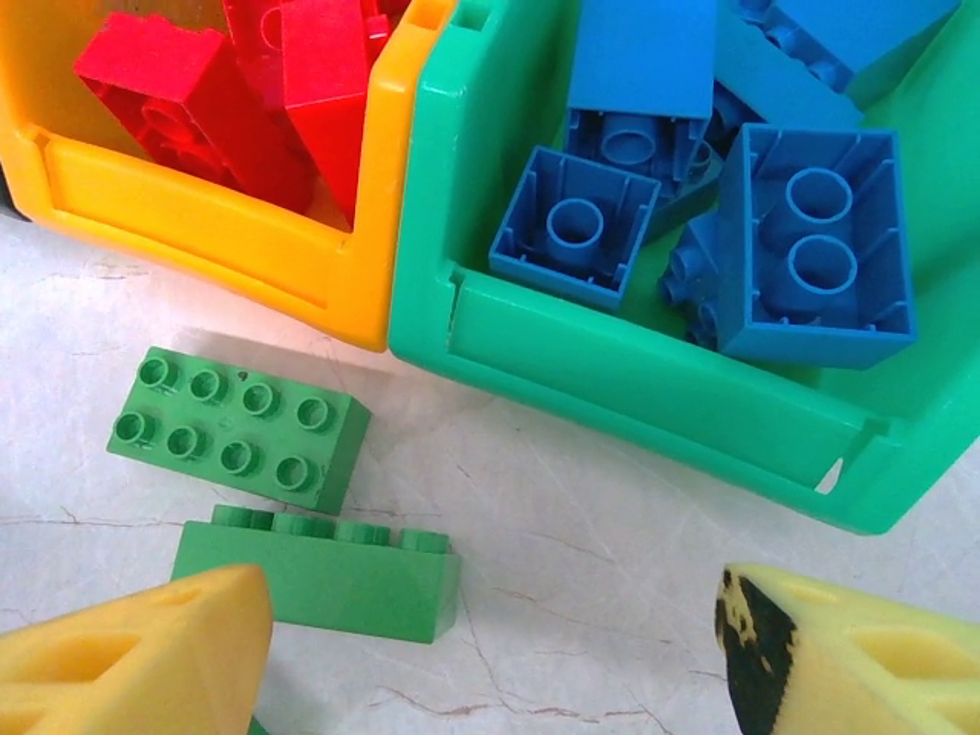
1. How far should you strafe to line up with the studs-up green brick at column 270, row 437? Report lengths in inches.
2.3 in left.
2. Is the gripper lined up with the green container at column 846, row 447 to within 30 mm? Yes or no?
No.
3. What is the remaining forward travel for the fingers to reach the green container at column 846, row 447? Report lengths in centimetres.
3.7 cm.
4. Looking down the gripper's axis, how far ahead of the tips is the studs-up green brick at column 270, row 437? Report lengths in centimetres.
6.7 cm.
